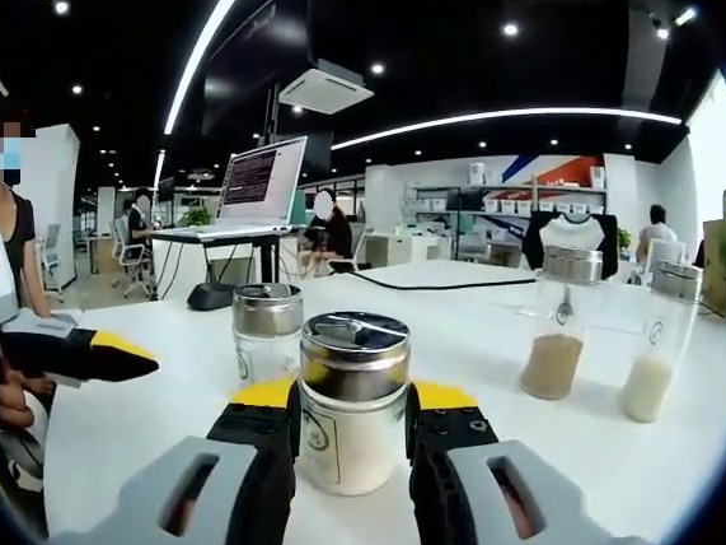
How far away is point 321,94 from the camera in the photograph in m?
2.696

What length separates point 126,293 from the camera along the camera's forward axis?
2.484 meters

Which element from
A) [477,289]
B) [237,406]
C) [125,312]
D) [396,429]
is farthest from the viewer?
[477,289]

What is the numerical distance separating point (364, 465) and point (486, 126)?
5.247m

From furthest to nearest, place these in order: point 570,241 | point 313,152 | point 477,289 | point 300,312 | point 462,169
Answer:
point 462,169 > point 313,152 > point 570,241 > point 477,289 > point 300,312

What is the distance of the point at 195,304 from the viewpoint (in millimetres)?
347

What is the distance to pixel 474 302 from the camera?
1.512 ft

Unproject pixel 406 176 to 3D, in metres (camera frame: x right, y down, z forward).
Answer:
(0.914, -1.998, 5.311)

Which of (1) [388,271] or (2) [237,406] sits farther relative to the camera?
(1) [388,271]

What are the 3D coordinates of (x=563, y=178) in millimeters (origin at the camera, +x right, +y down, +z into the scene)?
(3622, -1617, 3591)

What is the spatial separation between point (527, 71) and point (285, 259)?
3.512m

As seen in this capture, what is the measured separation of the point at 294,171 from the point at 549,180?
16.378 ft

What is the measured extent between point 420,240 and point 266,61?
3186mm

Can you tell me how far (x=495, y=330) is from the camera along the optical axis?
32.4cm

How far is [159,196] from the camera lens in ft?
10.606

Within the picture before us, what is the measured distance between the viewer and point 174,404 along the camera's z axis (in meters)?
0.145

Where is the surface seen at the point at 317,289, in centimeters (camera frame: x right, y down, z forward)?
(-9.1, 3.4, 52.7)

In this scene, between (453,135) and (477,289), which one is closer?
(477,289)

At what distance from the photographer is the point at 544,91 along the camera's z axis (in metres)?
2.343

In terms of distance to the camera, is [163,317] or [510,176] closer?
[163,317]

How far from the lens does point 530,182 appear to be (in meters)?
4.011

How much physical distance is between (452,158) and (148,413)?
574.1cm

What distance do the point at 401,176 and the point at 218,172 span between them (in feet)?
13.549
